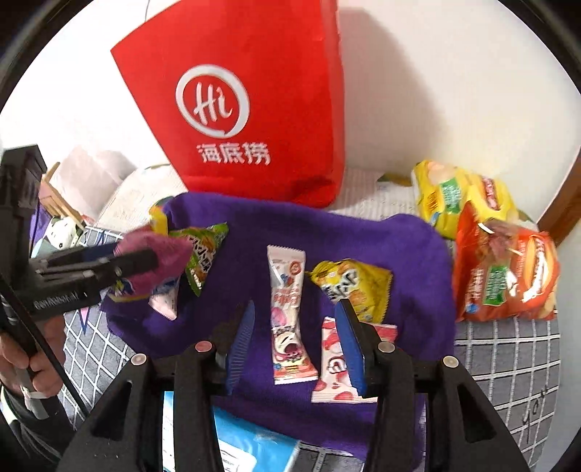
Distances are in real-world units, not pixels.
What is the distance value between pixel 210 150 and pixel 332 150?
0.14 metres

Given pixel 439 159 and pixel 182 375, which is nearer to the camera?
pixel 182 375

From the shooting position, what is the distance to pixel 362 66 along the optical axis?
0.646 feet

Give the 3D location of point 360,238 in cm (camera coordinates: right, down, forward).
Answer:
(6.6, -0.8, 22.2)

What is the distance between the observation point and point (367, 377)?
0.07m

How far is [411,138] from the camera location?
260 millimetres

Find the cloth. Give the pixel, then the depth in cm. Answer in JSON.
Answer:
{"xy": [363, 240], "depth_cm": 22.1}

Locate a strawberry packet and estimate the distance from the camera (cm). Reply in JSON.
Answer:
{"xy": [332, 366], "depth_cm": 16.2}

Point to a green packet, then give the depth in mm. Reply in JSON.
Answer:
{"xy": [203, 250], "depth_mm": 229}

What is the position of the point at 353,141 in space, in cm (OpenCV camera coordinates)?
(8.6, -15.5, 29.3)

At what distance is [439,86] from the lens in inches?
7.12

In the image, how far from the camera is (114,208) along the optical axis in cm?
35.8

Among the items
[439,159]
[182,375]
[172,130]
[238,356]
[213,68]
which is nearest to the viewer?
[182,375]

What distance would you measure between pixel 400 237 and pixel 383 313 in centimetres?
7.6

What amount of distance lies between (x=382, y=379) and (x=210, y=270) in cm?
22.0

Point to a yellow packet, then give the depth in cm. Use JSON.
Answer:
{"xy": [352, 283], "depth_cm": 16.5}

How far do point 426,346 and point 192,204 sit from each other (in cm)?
30.8

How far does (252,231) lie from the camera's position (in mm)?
259

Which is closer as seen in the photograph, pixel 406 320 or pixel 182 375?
pixel 182 375

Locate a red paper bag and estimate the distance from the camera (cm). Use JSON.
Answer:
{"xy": [254, 109], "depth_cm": 16.7}

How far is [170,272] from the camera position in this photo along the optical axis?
6.34 inches

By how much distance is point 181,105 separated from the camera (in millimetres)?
172
